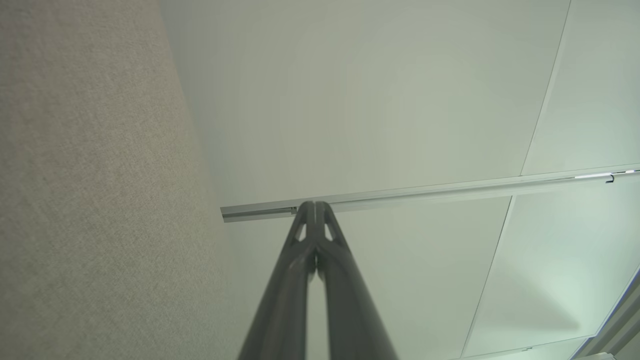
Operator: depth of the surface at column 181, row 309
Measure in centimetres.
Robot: Close to 26.6 cm.
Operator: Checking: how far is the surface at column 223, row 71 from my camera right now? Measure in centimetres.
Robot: Close to 60.6 cm.
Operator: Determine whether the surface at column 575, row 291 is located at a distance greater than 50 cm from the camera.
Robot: yep
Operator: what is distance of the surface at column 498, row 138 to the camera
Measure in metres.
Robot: 0.696 m from the camera.
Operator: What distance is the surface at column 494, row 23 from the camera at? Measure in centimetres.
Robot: 55.3 cm.
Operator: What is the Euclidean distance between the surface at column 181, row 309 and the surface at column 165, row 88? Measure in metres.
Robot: Estimated: 0.271 m.
